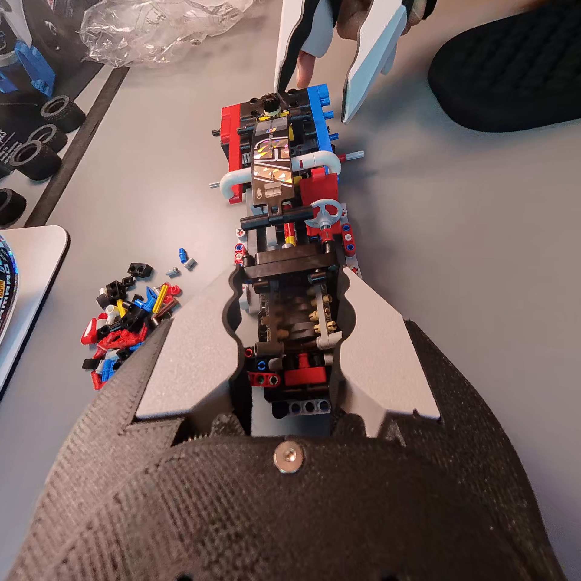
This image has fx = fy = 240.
1. depth from camera for the point at [354, 353]
79 mm.
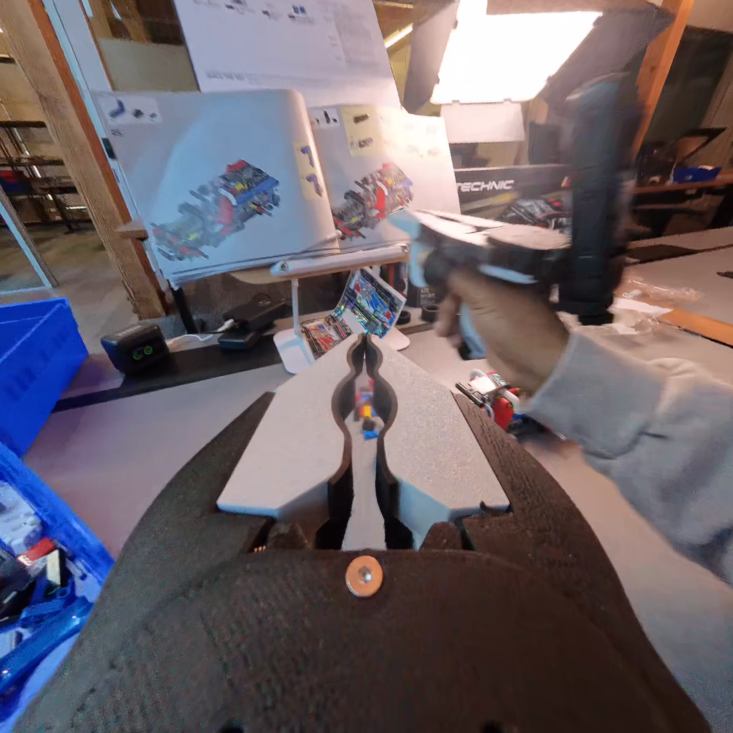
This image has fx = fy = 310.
2. depth from camera for the point at [637, 580]
240 mm.
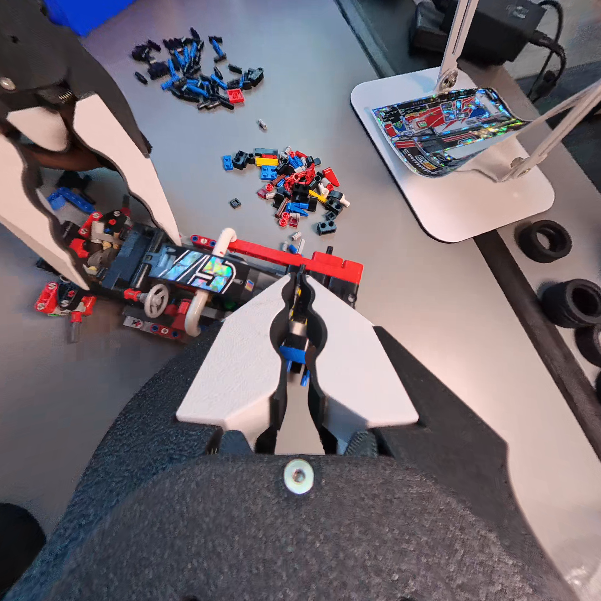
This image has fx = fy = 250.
3. depth from camera for the point at [374, 44]
333 mm.
